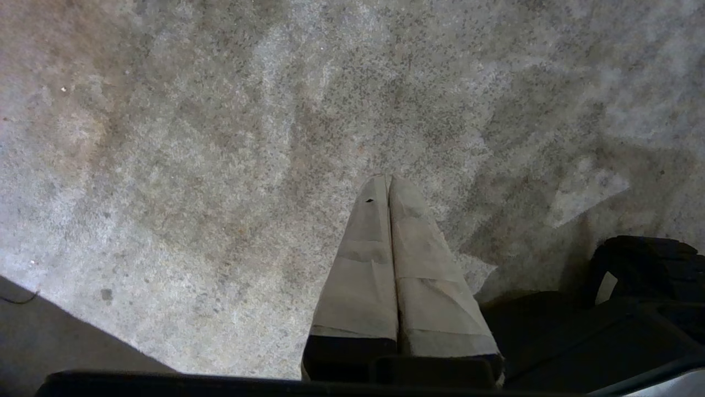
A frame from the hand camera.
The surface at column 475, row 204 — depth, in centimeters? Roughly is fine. 46 cm
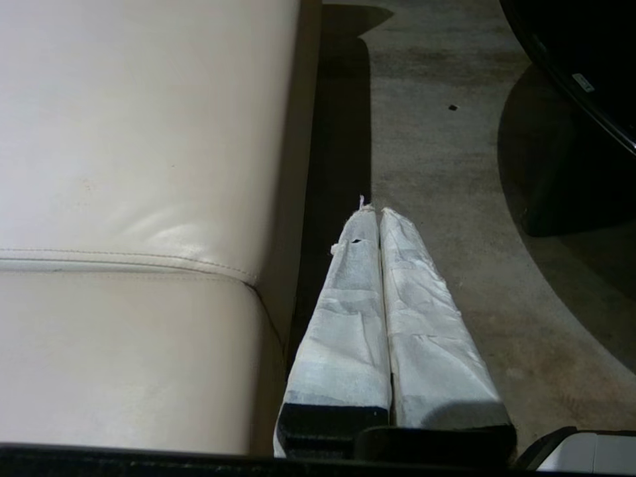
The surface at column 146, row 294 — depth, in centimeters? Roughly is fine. 31 cm
